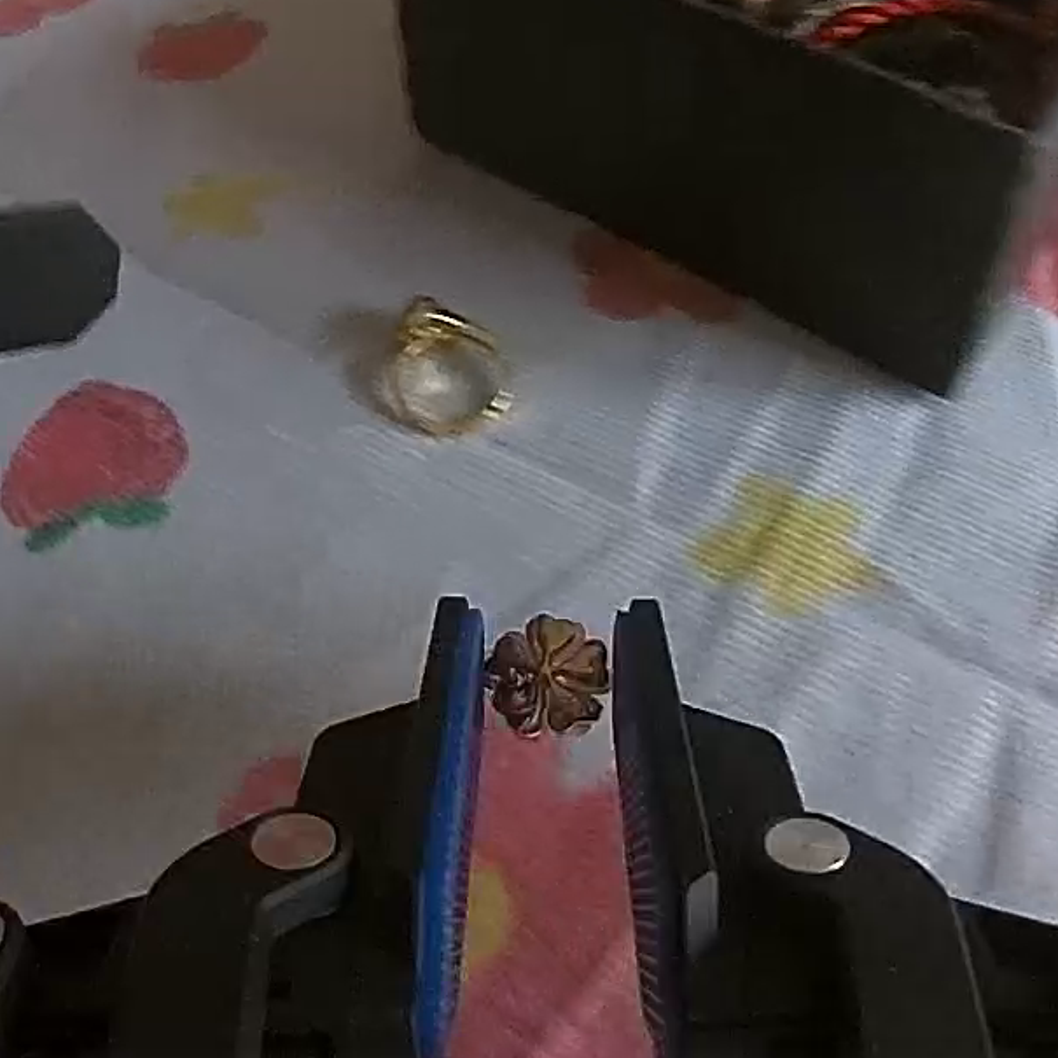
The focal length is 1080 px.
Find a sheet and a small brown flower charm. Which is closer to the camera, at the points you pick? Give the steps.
Sheet: at (992, 591), depth ≈ 15.3 cm
Small brown flower charm: at (549, 679), depth ≈ 12.4 cm
Comparison: 12.4 < 15.3
Closer: small brown flower charm
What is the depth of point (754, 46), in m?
0.157
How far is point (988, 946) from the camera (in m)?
0.069
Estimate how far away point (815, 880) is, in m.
0.072
